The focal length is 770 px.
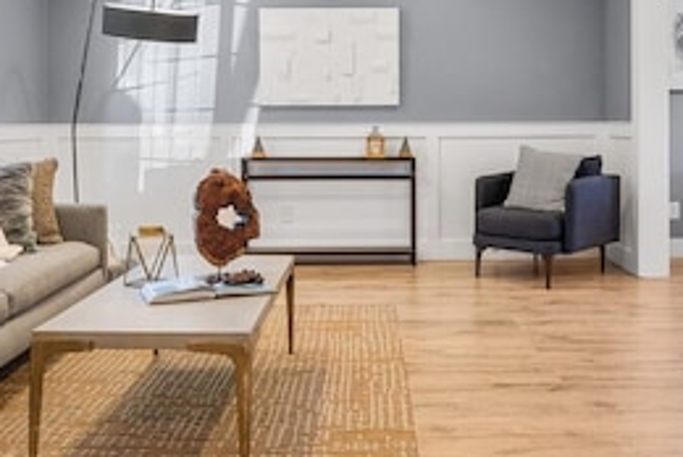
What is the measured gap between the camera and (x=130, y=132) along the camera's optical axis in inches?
231

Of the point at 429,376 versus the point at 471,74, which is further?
the point at 471,74

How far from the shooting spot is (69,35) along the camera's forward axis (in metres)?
5.75

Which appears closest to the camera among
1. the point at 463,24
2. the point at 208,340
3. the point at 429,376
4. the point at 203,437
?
the point at 208,340

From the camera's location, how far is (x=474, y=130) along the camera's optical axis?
18.8 feet

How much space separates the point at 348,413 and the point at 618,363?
4.24ft

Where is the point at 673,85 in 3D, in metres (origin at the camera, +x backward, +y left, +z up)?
(-5.70, -2.56, 1.11)

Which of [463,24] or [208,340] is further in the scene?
[463,24]

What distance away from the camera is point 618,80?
545 cm

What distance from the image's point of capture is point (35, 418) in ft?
7.82

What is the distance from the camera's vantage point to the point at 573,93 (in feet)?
18.9

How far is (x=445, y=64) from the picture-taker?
5708mm

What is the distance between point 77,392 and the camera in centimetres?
319

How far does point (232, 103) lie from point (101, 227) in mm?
1937

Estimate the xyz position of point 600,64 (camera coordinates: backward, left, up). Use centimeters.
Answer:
(-572, -200, 127)

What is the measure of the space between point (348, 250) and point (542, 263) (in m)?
1.41

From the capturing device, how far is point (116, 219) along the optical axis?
5.97 metres

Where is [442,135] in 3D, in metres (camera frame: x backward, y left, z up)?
(-5.75, -0.77, 0.72)

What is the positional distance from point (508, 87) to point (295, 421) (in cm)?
368

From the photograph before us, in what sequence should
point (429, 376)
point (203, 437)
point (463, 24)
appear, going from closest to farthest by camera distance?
point (203, 437) → point (429, 376) → point (463, 24)

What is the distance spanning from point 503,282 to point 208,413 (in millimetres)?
2608

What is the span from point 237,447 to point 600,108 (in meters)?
4.20

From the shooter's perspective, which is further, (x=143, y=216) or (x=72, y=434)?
(x=143, y=216)
